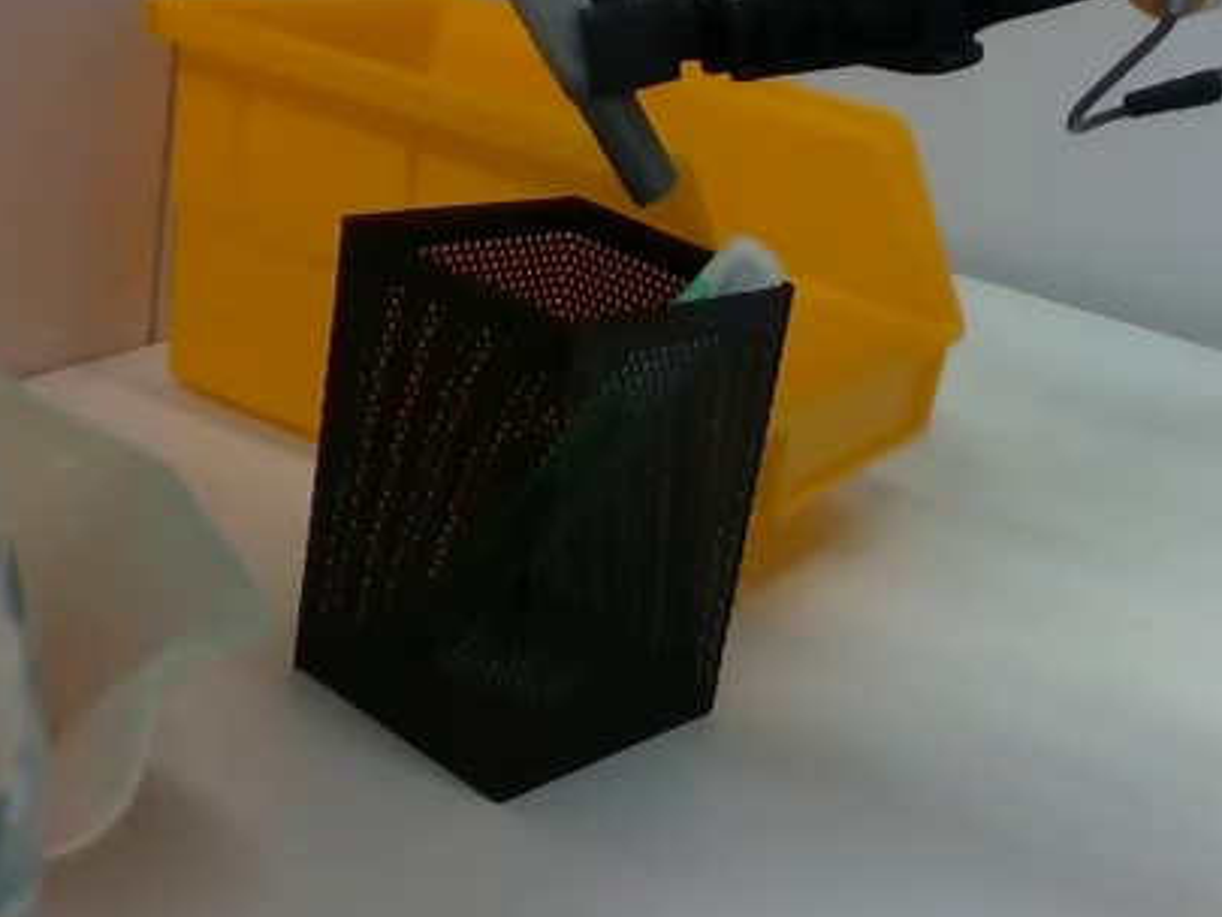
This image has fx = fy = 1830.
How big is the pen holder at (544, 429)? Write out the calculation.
Real span ≈ 14.2 cm
Edges: (507, 798), (574, 199)
Span in the image = sqrt((574 - 507)^2 + (798 - 199)^2) = 603 px
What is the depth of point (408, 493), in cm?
39.0
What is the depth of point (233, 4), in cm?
55.1
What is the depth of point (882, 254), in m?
0.581
